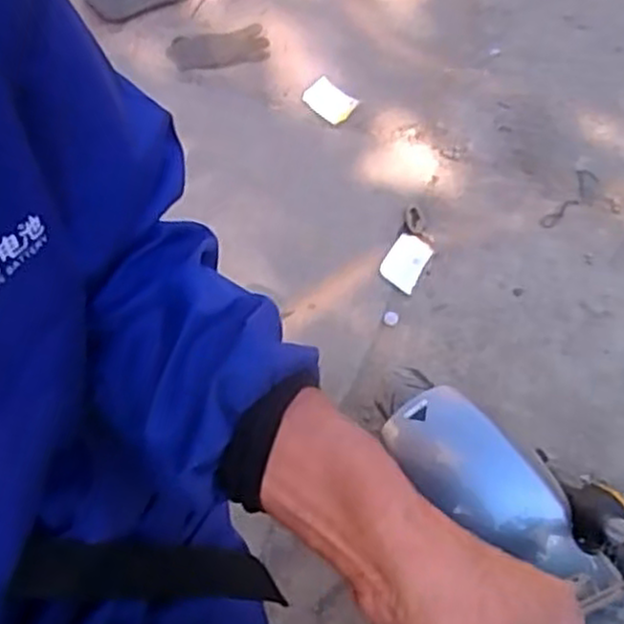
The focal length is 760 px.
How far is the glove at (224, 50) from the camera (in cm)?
142.7
